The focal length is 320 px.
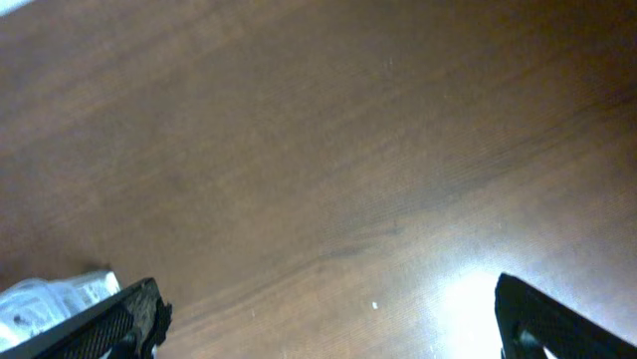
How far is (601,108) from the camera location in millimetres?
361

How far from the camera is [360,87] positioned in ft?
1.191

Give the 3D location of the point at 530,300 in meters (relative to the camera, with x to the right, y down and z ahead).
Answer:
(0.052, 0.030, 0.077)

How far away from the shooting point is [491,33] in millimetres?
366

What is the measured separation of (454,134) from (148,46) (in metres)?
0.360

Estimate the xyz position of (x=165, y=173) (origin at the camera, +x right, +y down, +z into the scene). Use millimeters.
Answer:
(-167, -6, 358)

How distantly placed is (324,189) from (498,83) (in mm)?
230

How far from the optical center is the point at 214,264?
0.352m

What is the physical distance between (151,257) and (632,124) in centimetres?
55.5

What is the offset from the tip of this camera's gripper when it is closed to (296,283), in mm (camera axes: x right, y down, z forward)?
(-21, 79, 255)

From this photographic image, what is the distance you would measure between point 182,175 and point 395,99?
0.252 metres

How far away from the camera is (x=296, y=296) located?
0.349 m

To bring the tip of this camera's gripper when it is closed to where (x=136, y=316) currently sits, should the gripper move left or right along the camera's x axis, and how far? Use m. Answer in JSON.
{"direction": "left", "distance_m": 0.043}

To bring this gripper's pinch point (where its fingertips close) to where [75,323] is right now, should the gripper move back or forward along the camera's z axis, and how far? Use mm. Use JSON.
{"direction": "back", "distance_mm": 28}

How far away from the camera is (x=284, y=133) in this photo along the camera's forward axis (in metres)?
0.360

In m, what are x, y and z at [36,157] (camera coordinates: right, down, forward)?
(-0.314, -0.024, 0.359)

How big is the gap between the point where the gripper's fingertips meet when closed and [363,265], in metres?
0.269

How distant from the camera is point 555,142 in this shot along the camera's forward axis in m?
0.359

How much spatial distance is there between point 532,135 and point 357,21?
235 millimetres

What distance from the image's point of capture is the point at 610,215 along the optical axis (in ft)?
1.161

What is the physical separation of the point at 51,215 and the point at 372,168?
0.361 m

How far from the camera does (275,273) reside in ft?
1.151
